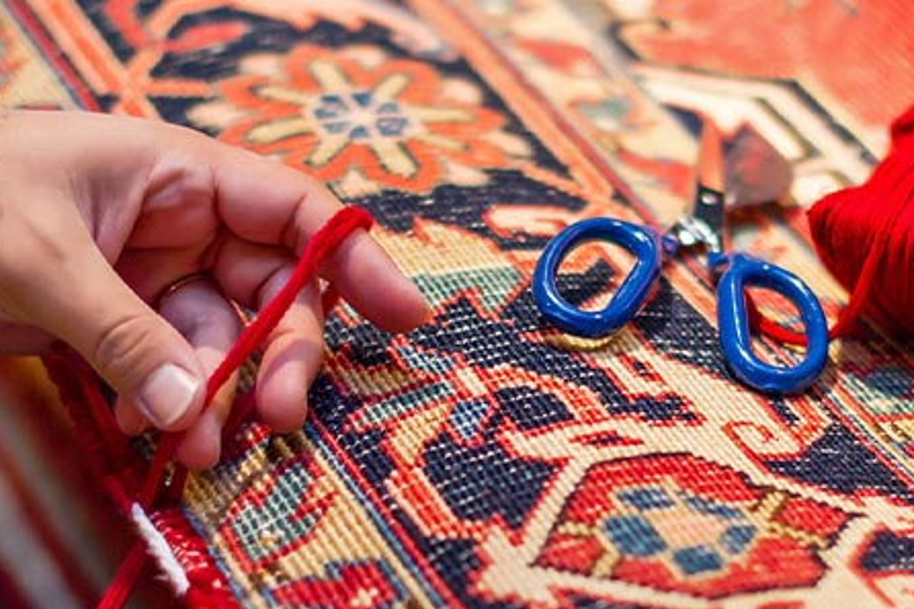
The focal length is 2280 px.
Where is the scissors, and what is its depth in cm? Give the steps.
Location: (718, 261)
Edge pixels: (560, 232), (826, 331)
Span in pixels = √((826 − 560)² + (331 − 232)²) = 284 px
True span ≈ 8.9 cm
Depth = focal length × true span / span in pixels = 2280 × 8.9 / 284 = 71.5 cm
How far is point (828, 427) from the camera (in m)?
0.690
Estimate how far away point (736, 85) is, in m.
0.873
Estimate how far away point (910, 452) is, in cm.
69.3
